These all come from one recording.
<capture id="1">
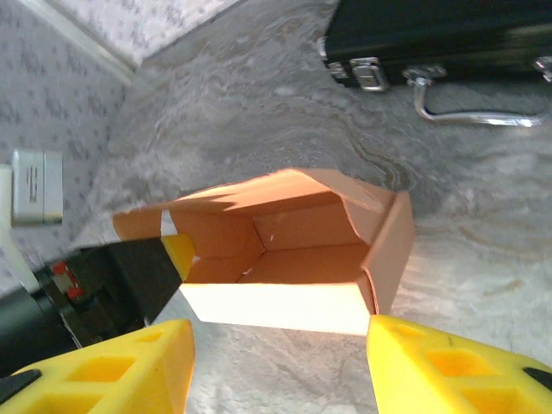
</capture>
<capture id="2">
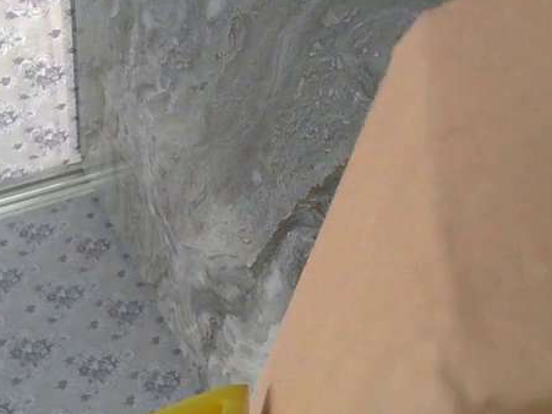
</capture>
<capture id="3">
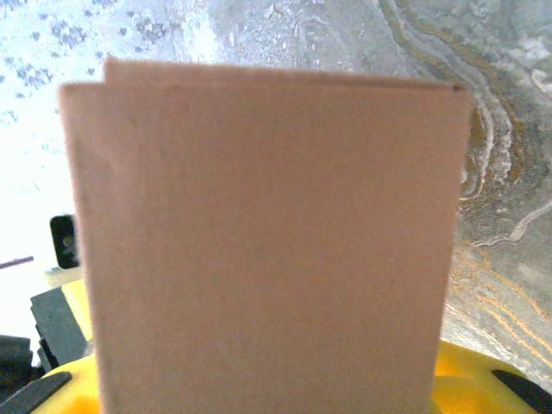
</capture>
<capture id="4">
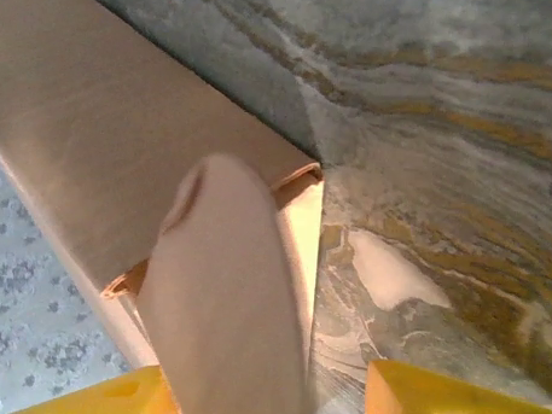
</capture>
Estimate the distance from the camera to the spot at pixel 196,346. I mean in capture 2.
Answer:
The spot at pixel 196,346 appears at a camera distance of 550 mm.
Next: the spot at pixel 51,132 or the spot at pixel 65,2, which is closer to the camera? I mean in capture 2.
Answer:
Of the two, the spot at pixel 51,132 and the spot at pixel 65,2, the one nearest the camera is the spot at pixel 65,2.
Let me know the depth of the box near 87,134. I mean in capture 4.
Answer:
The estimated depth of the box near 87,134 from the camera is 90 mm.
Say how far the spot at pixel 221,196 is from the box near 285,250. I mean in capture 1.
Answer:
distance from the spot at pixel 221,196 to the box near 285,250 is roughly 122 mm
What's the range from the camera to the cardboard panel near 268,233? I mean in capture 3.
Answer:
Looking through the camera, the cardboard panel near 268,233 is about 47 mm away.
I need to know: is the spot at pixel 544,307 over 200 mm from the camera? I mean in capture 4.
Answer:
no
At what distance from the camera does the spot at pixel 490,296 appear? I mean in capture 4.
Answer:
Looking through the camera, the spot at pixel 490,296 is about 68 mm away.
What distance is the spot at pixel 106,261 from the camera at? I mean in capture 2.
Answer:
The range from the camera to the spot at pixel 106,261 is 702 mm.
